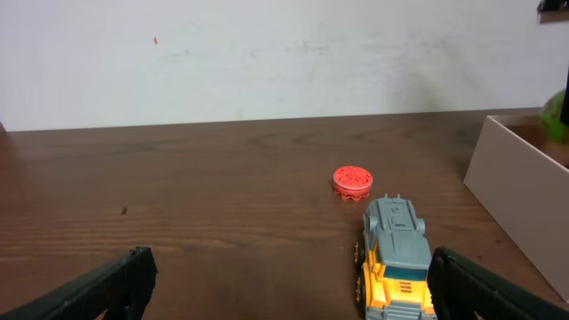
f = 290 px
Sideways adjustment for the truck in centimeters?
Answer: right by 8.3 centimetres
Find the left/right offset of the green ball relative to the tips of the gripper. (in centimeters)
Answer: right by 26.9 centimetres
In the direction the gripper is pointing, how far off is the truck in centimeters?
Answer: around 9.9 centimetres
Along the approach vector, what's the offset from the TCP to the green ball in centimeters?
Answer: around 20.2 centimetres
